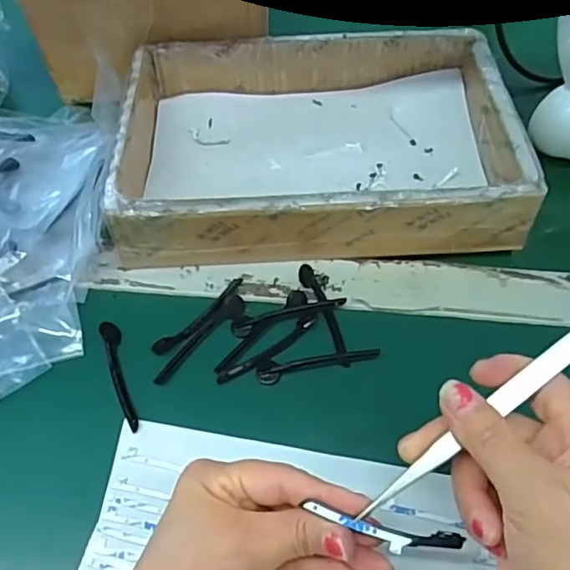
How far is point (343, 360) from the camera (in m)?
0.344
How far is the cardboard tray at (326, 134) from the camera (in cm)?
40.9
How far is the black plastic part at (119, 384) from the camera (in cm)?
34.4
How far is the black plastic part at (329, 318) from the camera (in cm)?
36.2
